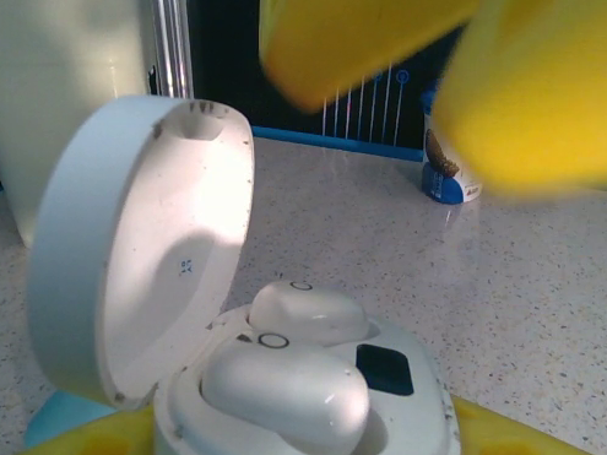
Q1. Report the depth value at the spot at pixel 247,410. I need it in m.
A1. 0.05 meters or so.

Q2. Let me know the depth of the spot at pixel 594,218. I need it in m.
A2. 0.48 meters or so.

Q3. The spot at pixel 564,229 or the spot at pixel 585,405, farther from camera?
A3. The more distant is the spot at pixel 564,229.

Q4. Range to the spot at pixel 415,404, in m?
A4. That's 0.06 meters.

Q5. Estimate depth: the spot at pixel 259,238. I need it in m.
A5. That's 0.43 meters.

